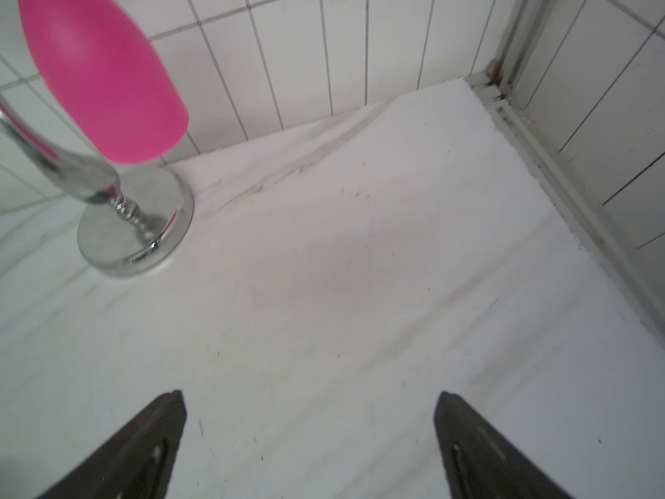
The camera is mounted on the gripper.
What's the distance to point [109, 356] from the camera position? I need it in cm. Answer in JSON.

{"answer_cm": 28.6}

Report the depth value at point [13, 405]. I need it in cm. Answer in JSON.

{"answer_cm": 27.2}

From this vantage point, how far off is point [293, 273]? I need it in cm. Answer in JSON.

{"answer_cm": 30.6}

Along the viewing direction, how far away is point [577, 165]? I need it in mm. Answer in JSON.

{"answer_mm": 354}

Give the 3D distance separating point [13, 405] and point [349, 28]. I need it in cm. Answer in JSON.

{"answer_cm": 54.6}

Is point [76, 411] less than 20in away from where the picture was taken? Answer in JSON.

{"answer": true}

